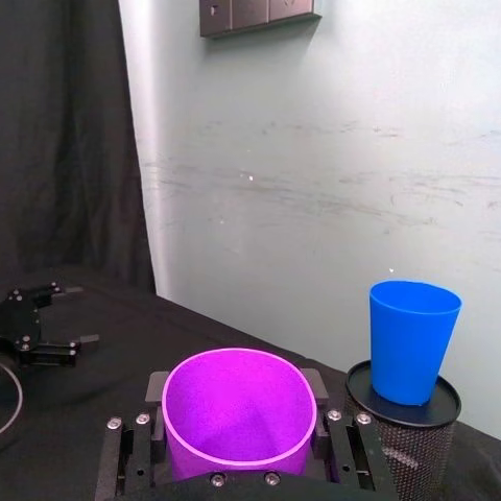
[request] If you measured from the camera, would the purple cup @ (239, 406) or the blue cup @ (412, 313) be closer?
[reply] the purple cup
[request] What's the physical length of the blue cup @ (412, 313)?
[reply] about 3.7 inches
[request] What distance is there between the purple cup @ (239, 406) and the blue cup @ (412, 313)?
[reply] about 6.8 inches
